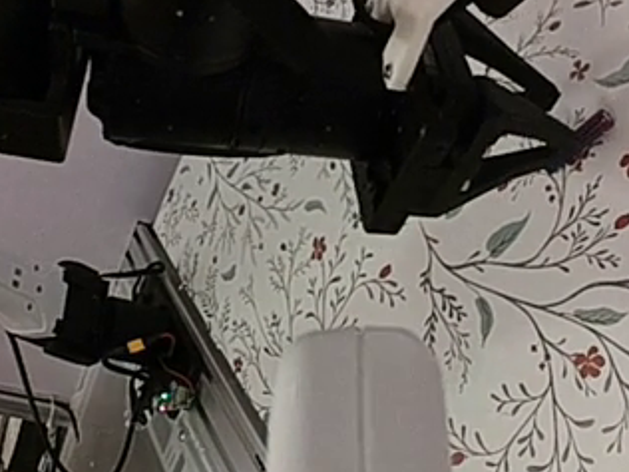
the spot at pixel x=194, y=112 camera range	0.239 m.
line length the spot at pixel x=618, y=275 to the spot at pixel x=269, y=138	0.167 m.
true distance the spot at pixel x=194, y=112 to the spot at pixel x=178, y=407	0.426 m.
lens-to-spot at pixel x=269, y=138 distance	0.254 m.
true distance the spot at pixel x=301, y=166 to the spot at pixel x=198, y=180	0.215 m.
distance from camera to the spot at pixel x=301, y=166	0.551 m.
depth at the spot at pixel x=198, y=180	0.732 m.
